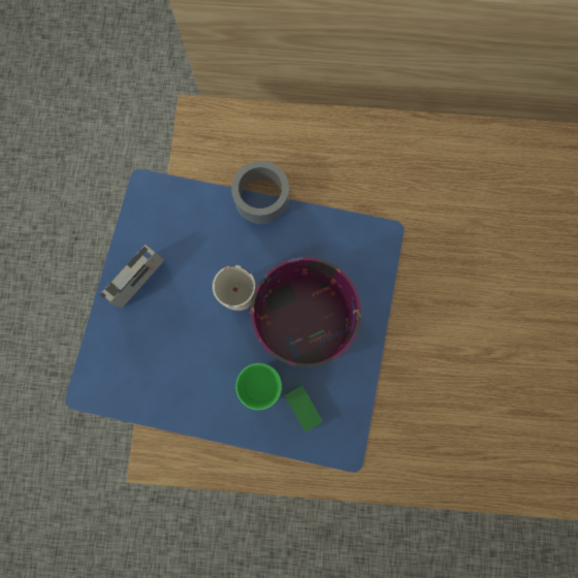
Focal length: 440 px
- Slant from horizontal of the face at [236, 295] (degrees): 0
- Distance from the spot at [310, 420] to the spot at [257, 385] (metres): 0.11
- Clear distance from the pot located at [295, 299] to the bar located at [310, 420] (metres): 0.03
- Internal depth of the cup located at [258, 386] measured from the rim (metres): 0.05
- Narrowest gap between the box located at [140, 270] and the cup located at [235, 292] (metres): 0.12
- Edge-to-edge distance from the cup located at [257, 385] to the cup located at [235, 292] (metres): 0.09
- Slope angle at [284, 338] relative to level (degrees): 0
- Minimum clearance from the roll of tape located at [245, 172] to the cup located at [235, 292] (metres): 0.11
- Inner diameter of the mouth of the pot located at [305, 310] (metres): 0.15
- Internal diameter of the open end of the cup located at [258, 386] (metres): 0.07
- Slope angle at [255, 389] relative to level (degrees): 0
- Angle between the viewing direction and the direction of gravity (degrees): 10
